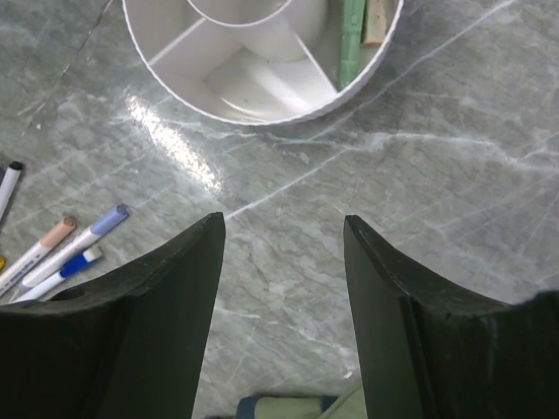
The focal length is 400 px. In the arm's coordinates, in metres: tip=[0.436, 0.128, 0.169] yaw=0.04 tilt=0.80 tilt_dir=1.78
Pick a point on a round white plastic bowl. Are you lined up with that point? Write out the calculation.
Round white plastic bowl: pixel (197, 59)
Spot straight below the gripper: (325, 180)
Gap right in the picture ~ -0.076 m
Gap up in the picture ~ 0.081 m
Picture right, in the arm's axes = (cos(yaw), sin(yaw)) = (cos(0.04), sin(0.04)) = (0.999, 0.040)
Picture up, in the arm's axes = (-sin(yaw), cos(yaw)) = (-0.040, 0.999)
Move = gap right * picture right + gap up * picture up = -0.076 * (0.999, 0.040) + 0.081 * (-0.040, 0.999) = (-0.079, 0.078) m
New position = tip + move = (0.436, 0.128) + (-0.079, 0.078) = (0.357, 0.206) m
Length of the move = sqrt((-0.079)**2 + 0.078**2) = 0.111 m
Lined up (within 0.02 m)? 0.111 >= 0.02, so no
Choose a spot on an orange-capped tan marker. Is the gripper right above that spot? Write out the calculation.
Orange-capped tan marker: pixel (66, 226)
Spot straight below the gripper: (325, 180)
Gap right in the picture ~ -0.218 m
Gap up in the picture ~ -0.042 m
Picture right, in the arm's axes = (cos(yaw), sin(yaw)) = (cos(0.04), sin(0.04)) = (0.999, 0.040)
Picture up, in the arm's axes = (-sin(yaw), cos(yaw)) = (-0.040, 0.999)
Move = gap right * picture right + gap up * picture up = -0.218 * (0.999, 0.040) + (-0.042) * (-0.040, 0.999) = (-0.216, -0.051) m
New position = tip + move = (0.436, 0.128) + (-0.216, -0.051) = (0.220, 0.077) m
Length of the move = sqrt((-0.216)**2 + (-0.051)**2) = 0.222 m
Lined up (within 0.02 m)? 0.222 >= 0.02, so no
